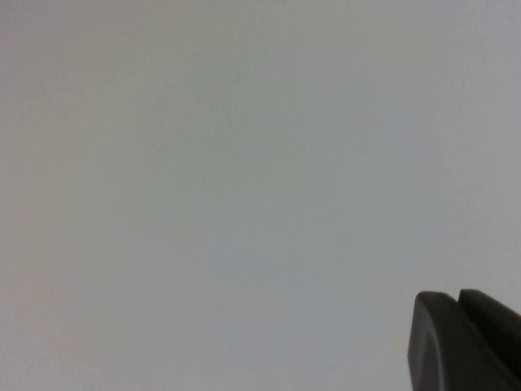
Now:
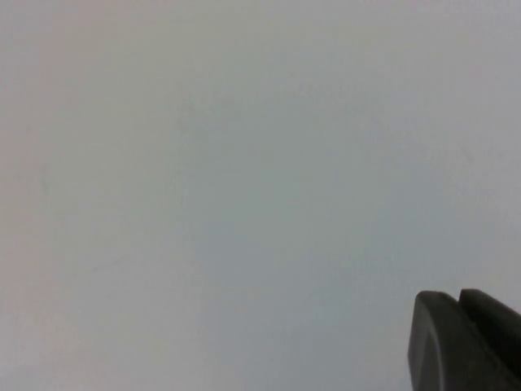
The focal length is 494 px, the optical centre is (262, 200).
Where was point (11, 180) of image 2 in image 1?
out of view
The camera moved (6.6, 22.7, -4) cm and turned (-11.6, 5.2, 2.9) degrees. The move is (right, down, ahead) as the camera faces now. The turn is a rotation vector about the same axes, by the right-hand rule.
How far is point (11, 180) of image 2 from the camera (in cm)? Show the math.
Same point in image 1: out of view, so can't triangulate
Depth by eye ≈ 53.6 cm
